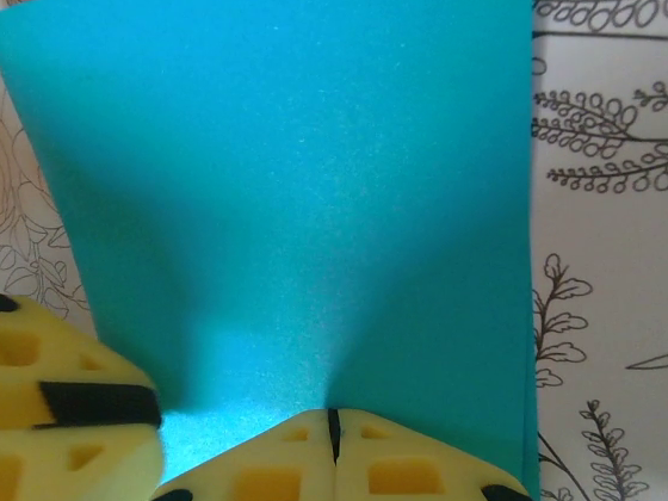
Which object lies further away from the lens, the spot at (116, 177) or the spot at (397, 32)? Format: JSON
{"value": "spot at (116, 177)"}
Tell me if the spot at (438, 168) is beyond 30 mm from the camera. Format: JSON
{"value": true}
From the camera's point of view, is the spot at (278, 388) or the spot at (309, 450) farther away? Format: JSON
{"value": "spot at (278, 388)"}
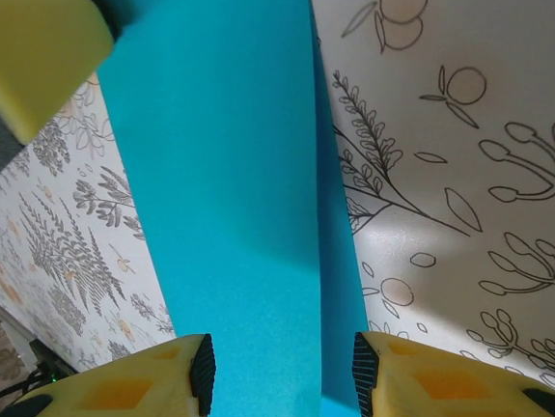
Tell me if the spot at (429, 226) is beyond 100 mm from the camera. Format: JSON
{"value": false}
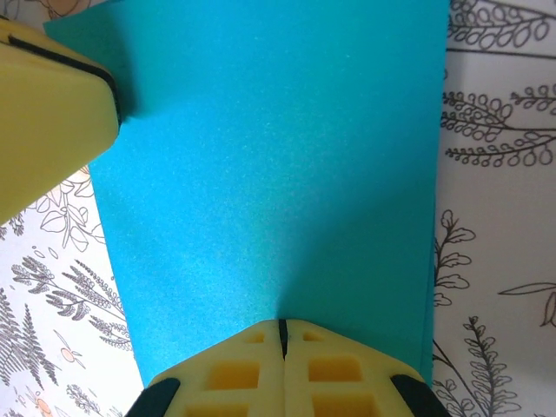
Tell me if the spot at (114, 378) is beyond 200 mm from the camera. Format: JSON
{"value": false}
